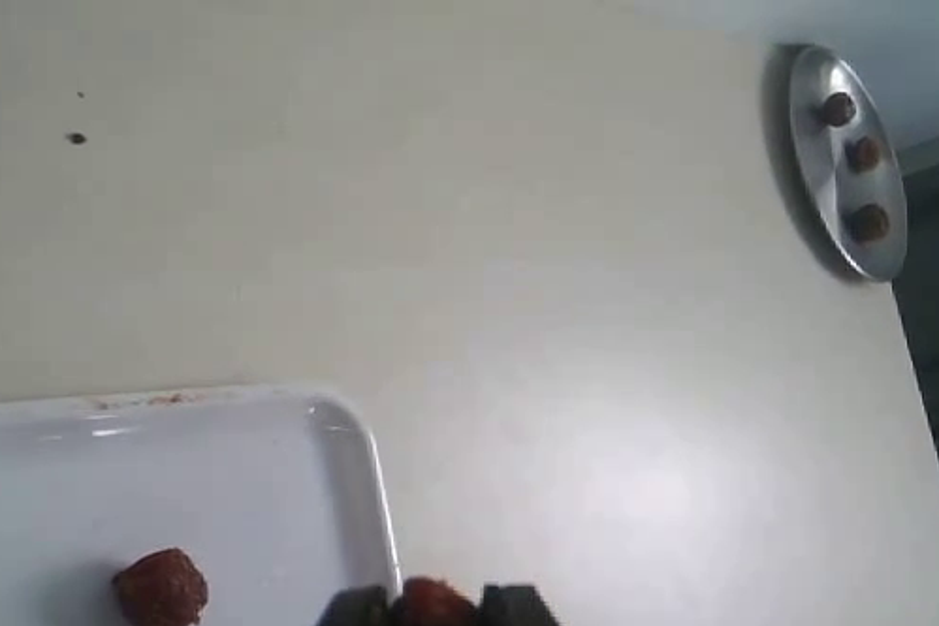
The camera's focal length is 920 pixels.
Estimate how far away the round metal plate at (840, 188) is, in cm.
77.3
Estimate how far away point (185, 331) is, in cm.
34.2
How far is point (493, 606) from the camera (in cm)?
10.9
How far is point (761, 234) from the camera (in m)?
0.67
